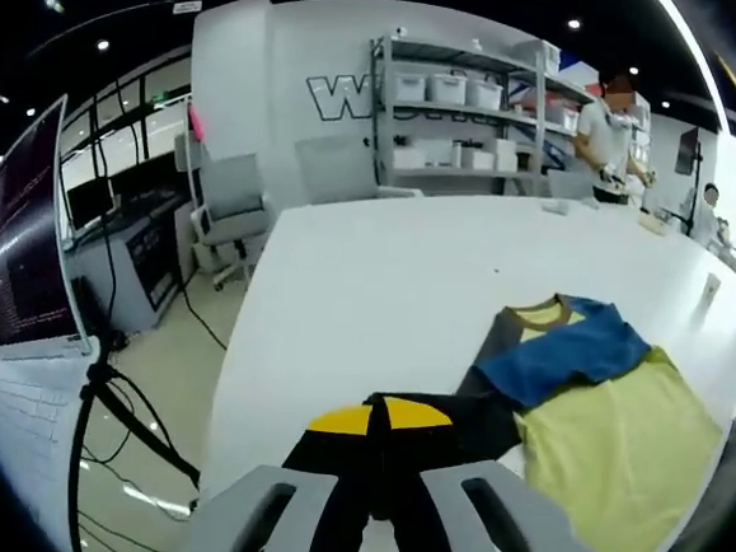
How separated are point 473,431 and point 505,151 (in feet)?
8.43

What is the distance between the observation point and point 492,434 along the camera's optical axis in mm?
214

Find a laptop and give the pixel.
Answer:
(22, 242)

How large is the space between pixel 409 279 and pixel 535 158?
8.133 ft

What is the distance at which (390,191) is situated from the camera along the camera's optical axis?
1478 millimetres

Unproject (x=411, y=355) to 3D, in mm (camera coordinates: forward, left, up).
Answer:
(326, -54, -100)

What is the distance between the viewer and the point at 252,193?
2001 millimetres

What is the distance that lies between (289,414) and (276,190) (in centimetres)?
249.2

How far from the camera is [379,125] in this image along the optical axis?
2296 mm

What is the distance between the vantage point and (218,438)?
22.0cm

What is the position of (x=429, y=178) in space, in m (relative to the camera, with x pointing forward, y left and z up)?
(2.531, -0.605, 0.975)

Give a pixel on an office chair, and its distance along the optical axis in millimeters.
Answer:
(225, 209), 2000 millimeters

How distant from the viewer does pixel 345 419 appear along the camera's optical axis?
0.289 feet

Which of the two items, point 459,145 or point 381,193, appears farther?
point 459,145

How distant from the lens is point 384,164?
2.29 meters

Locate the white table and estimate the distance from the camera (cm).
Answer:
(385, 279), 48.9 cm

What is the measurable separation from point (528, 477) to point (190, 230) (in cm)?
245.8

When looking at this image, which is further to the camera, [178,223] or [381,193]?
[178,223]

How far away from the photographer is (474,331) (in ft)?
1.16

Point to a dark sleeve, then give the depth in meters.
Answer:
[468,419], 0.230 meters

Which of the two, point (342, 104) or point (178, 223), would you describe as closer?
point (178, 223)
